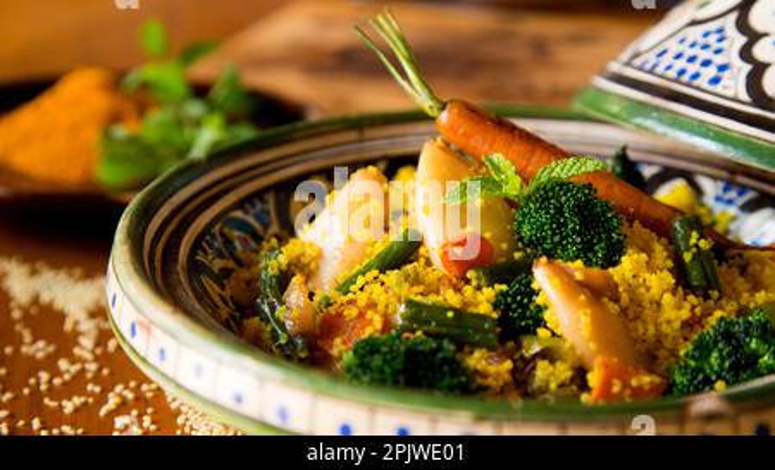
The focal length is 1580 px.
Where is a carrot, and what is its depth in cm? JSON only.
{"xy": [512, 138], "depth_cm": 55.1}
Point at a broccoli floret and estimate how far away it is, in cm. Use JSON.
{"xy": [407, 364], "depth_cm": 46.3}
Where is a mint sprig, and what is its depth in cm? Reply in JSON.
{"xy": [514, 181], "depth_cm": 52.8}
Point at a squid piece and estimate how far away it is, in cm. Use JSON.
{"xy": [458, 221], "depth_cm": 52.1}
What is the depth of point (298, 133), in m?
0.614
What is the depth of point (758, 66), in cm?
54.6
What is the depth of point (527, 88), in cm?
88.2
